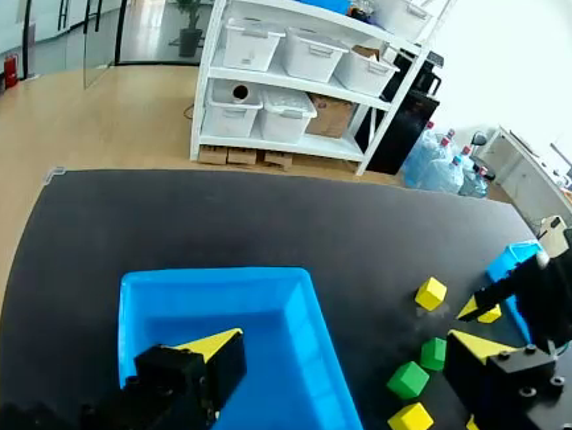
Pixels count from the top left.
Relative to the camera, the spot at (x=382, y=132) sits at a depth of 1.65 m.
The camera sees the spot at (x=205, y=351) at a depth of 0.09 m.
Seen from the camera, of the spot at (x=403, y=203) and the spot at (x=485, y=147) the further one is the spot at (x=485, y=147).
The depth of the spot at (x=171, y=127) is 1.80 m.
In this image, the depth of the spot at (x=201, y=80) is roughly 1.28 m.
The depth of the spot at (x=419, y=294) is 0.34 m.
The real-world distance between the spot at (x=419, y=294) and the spot at (x=205, y=351) is approximately 0.34 m.
